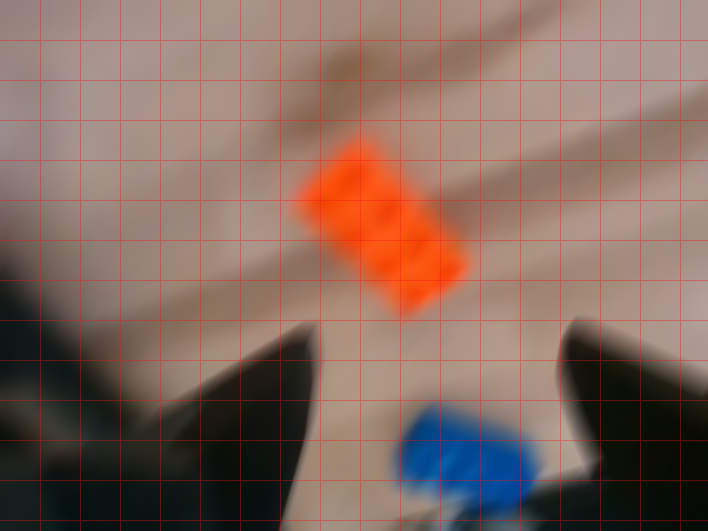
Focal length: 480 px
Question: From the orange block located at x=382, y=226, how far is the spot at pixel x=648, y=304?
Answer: 13.6 cm

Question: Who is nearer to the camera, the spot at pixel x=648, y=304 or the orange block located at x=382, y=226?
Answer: The orange block located at x=382, y=226

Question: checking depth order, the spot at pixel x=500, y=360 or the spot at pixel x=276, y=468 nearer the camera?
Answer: The spot at pixel x=276, y=468

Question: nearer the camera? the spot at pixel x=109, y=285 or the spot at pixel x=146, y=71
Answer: The spot at pixel x=146, y=71

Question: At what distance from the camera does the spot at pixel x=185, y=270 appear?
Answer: 20.7 cm

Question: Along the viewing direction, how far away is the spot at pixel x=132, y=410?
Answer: 23.9 cm

